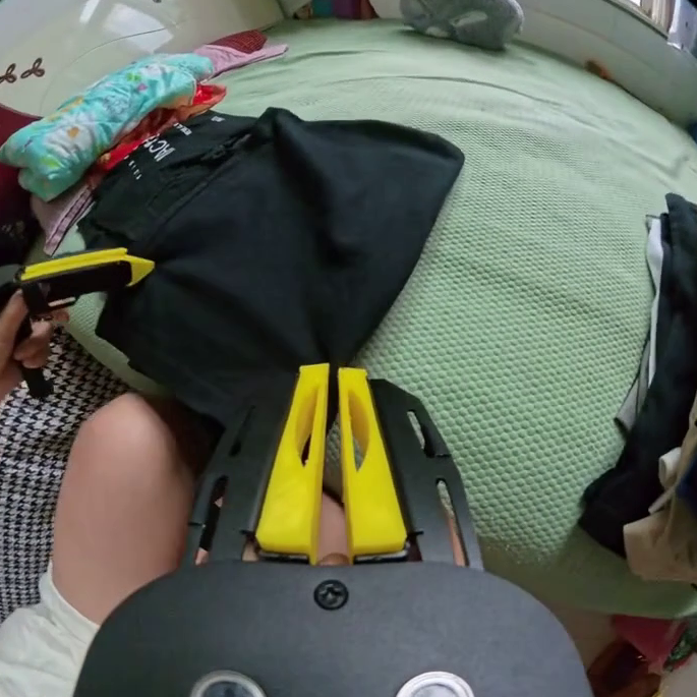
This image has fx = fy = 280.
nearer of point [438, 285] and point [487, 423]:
point [487, 423]
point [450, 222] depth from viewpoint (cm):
27.4
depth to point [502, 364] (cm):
21.5
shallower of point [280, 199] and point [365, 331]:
point [365, 331]
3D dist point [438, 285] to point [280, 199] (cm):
19.5
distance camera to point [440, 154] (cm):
29.2
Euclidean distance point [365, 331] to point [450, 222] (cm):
15.4
